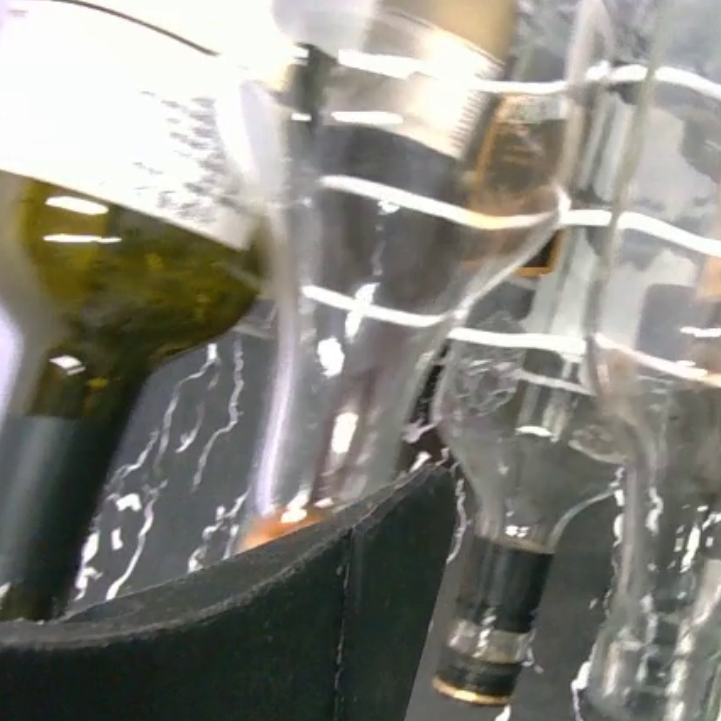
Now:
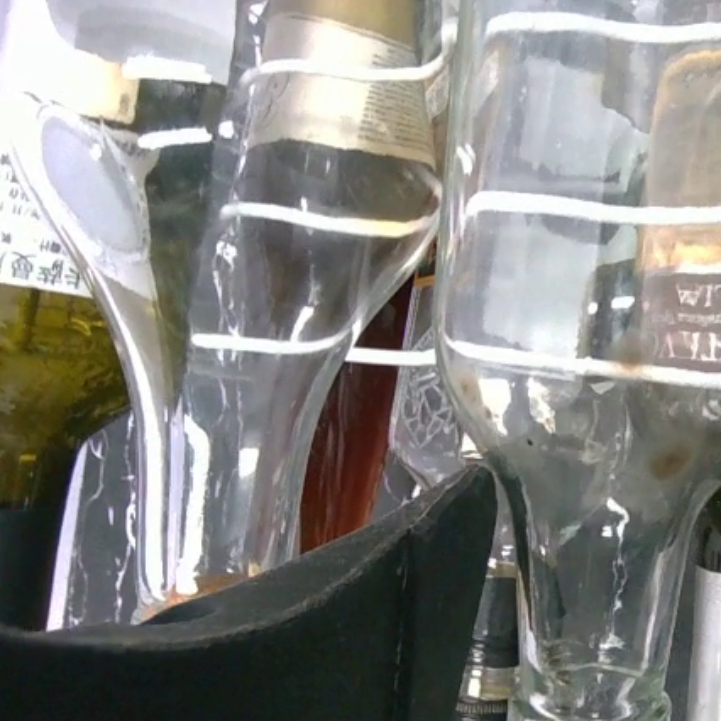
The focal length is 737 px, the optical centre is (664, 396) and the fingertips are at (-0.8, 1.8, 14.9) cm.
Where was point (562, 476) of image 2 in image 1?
[672, 457]
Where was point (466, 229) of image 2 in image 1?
[614, 241]
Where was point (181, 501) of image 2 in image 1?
[290, 435]
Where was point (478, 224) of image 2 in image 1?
[622, 238]
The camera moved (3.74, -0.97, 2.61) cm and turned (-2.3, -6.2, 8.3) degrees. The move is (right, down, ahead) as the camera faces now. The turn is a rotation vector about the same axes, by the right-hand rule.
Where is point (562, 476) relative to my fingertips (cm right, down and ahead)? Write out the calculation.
Same point in image 1: (672, 457)
Lens distortion: small
Corrected for the turn = (672, 457) rotated by (2.3, 6.2, -8.3) degrees = (758, 420)
Shift in x = 758 - 562 = 196 px
Pixels from centre = 758 - 664 = 94 px
Depth = (focal length * move right - pixels from centre * move ahead) / shift = (737 * 3.74 - 94 * 2.61) / 196 = (2756.38 - 245.34) / 196 = 2511.04 / 196 = 12.8 cm
Right of the camera = (x - centre x) * depth / focal length = (562 - 664) * 12.8 / 737 = -1.8 cm
Down from the camera = (y - centre y) * depth / focal length = (476 - 396) * 12.8 / 737 = 1.4 cm
From the fingertips = (right, down, depth) - fingertips = (-1.8, 1.4, 12.8) - (-0.8, 1.8, 14.9) = (-1.0, -0.4, -2.1) cm
Would closing now pinch that exact spot? maybe
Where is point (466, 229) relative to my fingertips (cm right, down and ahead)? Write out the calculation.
Same point in image 1: (614, 241)
Lens distortion: small
Corrected for the turn = (614, 241) rotated by (2.3, 6.2, -8.3) degrees = (669, 214)
Shift in x = 669 - 466 = 203 px
Pixels from centre = 669 - 664 = 5 px
Depth = (focal length * move right - pixels from centre * move ahead) / shift = (737 * 3.74 - 5 * 2.61) / 203 = (2756.38 - 13.05) / 203 = 2743.33 / 203 = 13.5 cm
Right of the camera = (x - centre x) * depth / focal length = (466 - 664) * 13.5 / 737 = -3.6 cm
Down from the camera = (y - centre y) * depth / focal length = (229 - 396) * 13.5 / 737 = -3.1 cm
From the fingertips = (right, down, depth) - fingertips = (-3.6, -3.1, 13.5) - (-0.8, 1.8, 14.9) = (-2.8, -4.9, -1.4) cm
Would closing now pinch that exact spot? no
